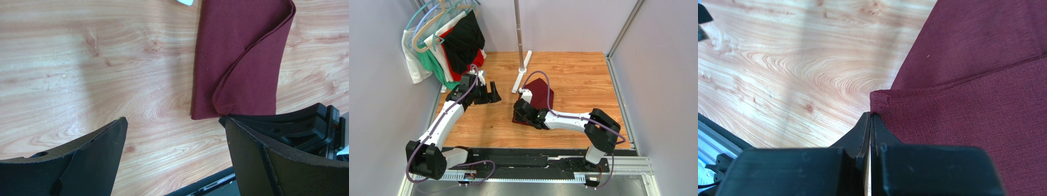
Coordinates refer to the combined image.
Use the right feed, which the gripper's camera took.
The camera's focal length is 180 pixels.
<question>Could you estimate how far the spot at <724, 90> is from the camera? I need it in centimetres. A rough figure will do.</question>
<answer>36 cm</answer>
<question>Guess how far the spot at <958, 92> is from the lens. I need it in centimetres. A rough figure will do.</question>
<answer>18 cm</answer>
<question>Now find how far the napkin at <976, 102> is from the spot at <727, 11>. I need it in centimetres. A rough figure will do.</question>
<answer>46 cm</answer>
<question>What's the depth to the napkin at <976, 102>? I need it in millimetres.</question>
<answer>173 mm</answer>
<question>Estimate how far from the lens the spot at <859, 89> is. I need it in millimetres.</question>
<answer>239 mm</answer>
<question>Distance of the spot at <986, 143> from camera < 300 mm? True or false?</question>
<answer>True</answer>
